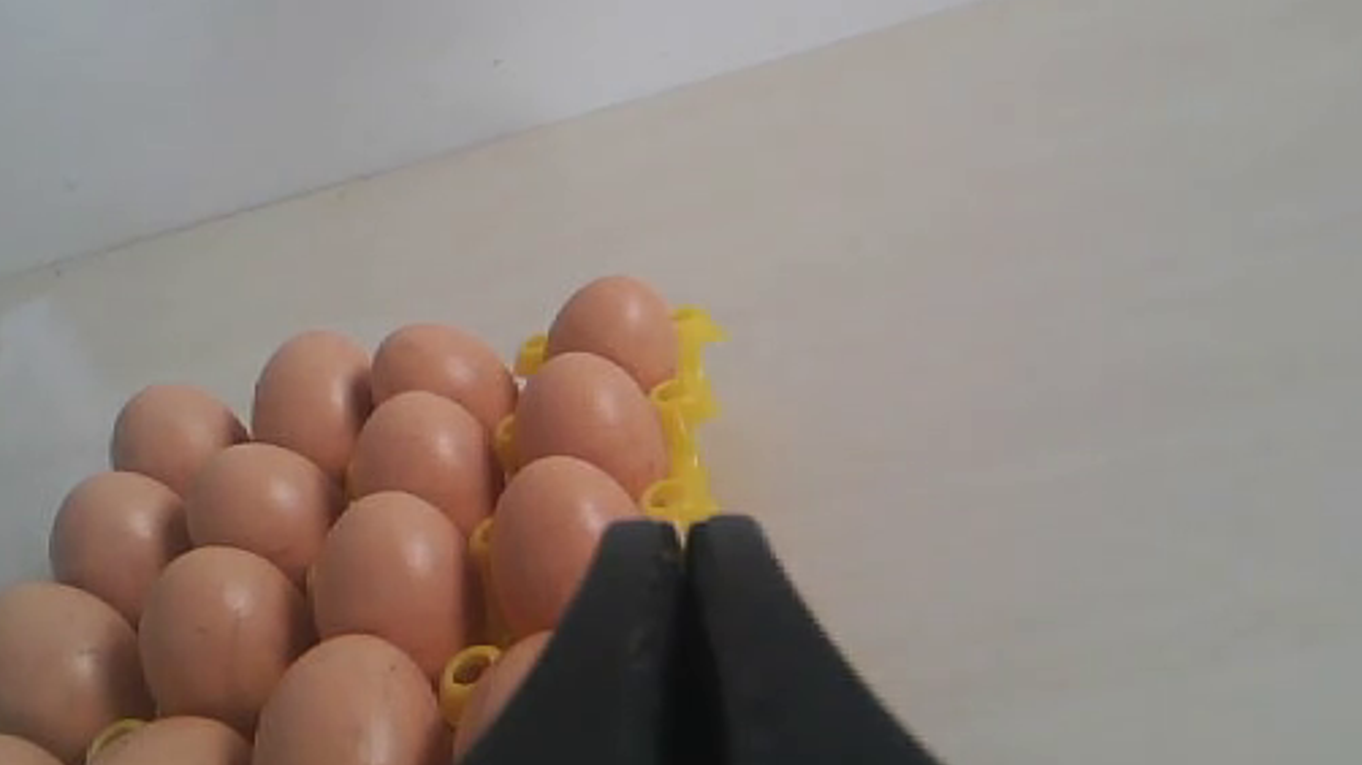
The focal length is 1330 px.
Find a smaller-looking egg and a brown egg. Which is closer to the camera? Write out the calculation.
Smaller-looking egg: pixel (169, 427), depth ~ 43.2 cm
Brown egg: pixel (50, 652), depth ~ 35.2 cm
Depths: 35.2 < 43.2
Answer: brown egg
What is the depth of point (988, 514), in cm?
38.6
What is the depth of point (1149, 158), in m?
0.518
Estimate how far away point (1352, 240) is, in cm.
43.9
